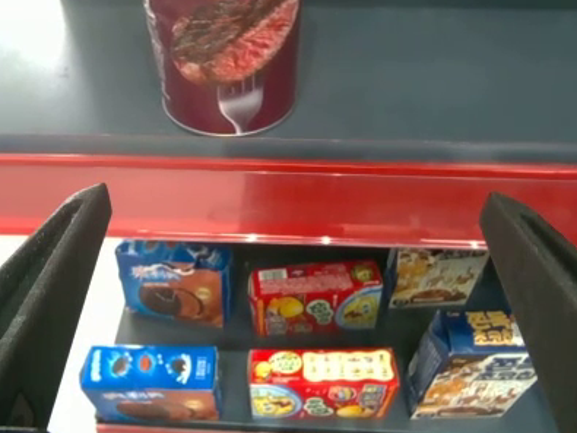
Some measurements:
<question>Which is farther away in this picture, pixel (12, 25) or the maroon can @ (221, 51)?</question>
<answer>pixel (12, 25)</answer>
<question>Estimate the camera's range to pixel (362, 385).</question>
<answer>roughly 45.0 cm</answer>
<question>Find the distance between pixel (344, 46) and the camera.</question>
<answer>roughly 26.5 cm</answer>
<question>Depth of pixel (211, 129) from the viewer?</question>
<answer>roughly 20.9 cm</answer>
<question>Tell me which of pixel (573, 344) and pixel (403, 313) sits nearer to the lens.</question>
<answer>pixel (573, 344)</answer>
